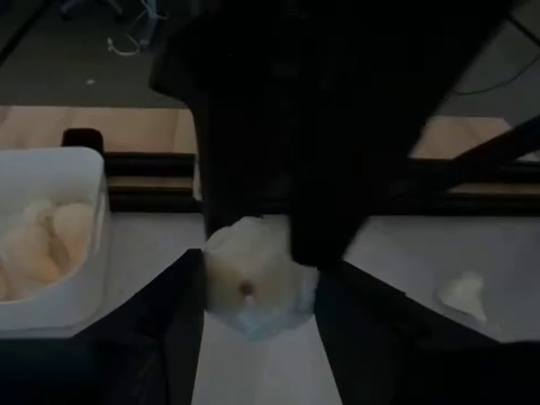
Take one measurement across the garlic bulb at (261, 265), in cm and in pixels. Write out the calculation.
Actual size ~ 3.6 cm
Edge pixels: (259, 217), (264, 336)
Apparent size = sqrt((264 - 259)**2 + (336 - 217)**2) = 119 px
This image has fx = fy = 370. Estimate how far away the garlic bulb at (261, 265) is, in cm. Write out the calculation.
Depth = focal length * actual size / apparent size = 370 * 3.6 / 119 = 11.2 cm
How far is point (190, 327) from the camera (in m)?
0.079
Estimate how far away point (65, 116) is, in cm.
48.6
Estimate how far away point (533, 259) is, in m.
0.353
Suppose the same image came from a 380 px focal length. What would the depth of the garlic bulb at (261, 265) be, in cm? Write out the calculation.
Depth = focal length * actual size / apparent size = 380 * 3.6 / 119 = 11.5 cm
